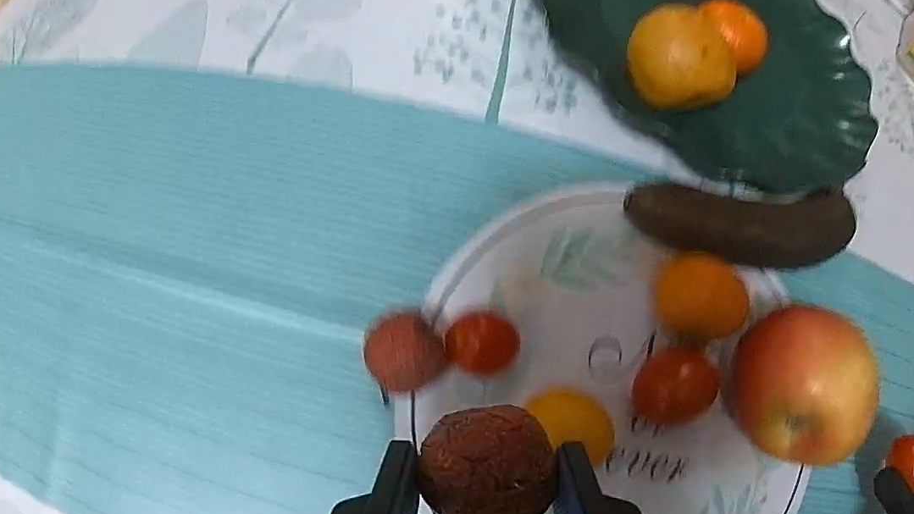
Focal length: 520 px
> Adding atmospheric haze in post, where far objects fade toward gray, which of the dark brown banana or the rough brown round fruit seen at (485, 482) would keep more of its original color?
[a] the dark brown banana [b] the rough brown round fruit
b
> If this photo were rotated 90 degrees counterclockwise, would the dark brown banana be above or below the reddish fruit seen at (402, 350)?
[a] above [b] below
a
> If the dark brown banana slid sideways at a constant speed, which way, right or left, would get it out of the photo sooner?
[a] right [b] left
a
> If this photo were rotated 180 degrees, would the white leaf-print plate seen at (709, 504) end up right of centre?
[a] yes [b] no
b
